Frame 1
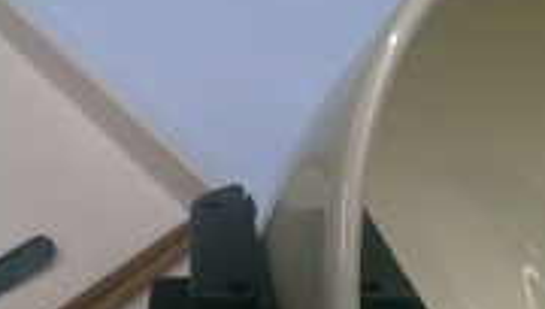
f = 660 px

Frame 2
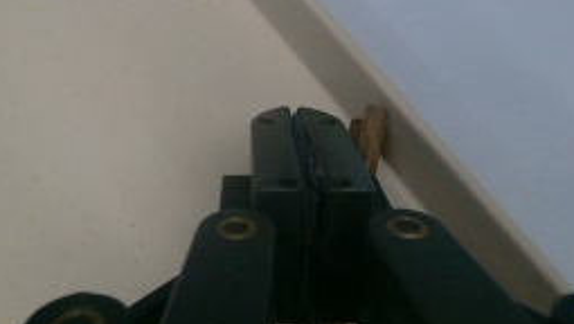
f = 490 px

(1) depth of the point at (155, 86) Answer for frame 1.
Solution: Maybe 262 mm.
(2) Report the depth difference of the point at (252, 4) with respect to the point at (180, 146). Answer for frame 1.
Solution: Looks like 65 mm.
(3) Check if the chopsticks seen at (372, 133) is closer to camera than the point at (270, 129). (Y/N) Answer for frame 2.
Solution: N.
